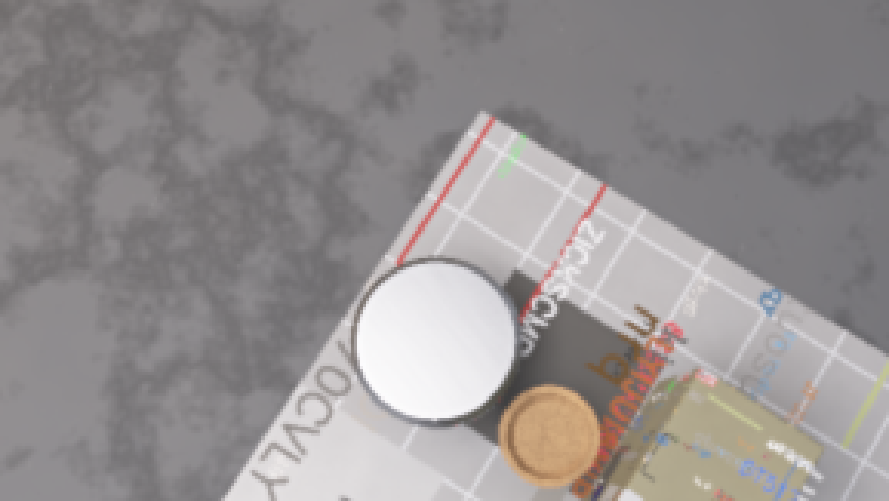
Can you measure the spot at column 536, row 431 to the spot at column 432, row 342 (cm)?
Roughly 8 cm
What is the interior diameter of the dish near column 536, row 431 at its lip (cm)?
Roughly 4 cm
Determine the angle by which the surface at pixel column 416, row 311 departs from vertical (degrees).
Roughly 90°
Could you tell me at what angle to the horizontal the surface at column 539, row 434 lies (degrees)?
Roughly 0°
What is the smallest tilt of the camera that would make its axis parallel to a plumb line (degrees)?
Roughly 14°
